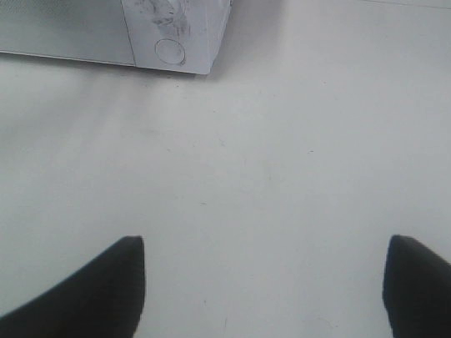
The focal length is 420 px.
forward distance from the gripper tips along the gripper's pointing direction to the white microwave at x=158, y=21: 0.369 meters
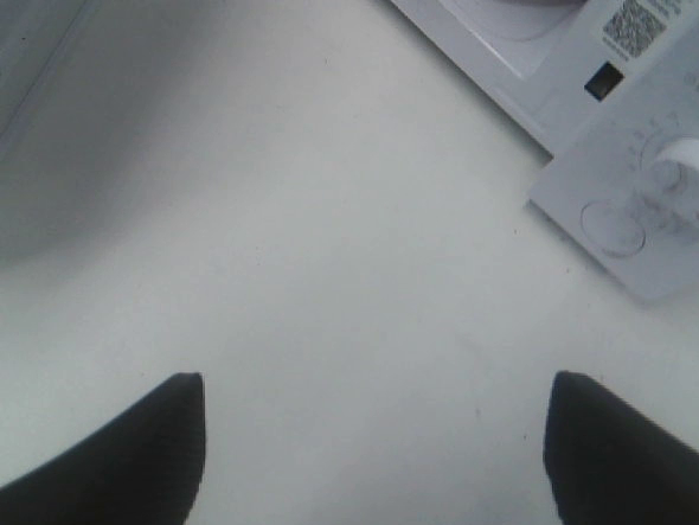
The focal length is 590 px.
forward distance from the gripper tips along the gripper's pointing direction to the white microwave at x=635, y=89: 0.159 meters
